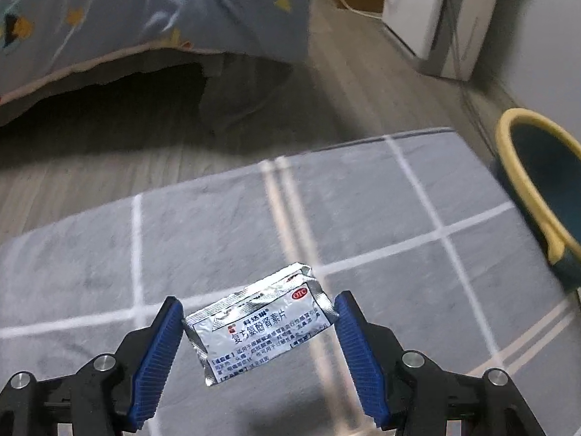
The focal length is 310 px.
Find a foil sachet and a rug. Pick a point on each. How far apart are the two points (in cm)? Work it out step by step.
Foil sachet: at (258, 330), depth ≈ 11.3 cm
Rug: at (70, 264), depth ≈ 22.1 cm
Gap in the image plane ≈ 15.8 cm
Depth gap = 22.1 − 11.3 = 10.8 cm
Straight-line distance = √(gap in the image plane² + depth gap²) = √(15.8² + 10.8²) = 19.1 cm
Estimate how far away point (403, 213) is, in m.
0.241
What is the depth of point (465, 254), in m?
0.217
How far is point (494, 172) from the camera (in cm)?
28.2
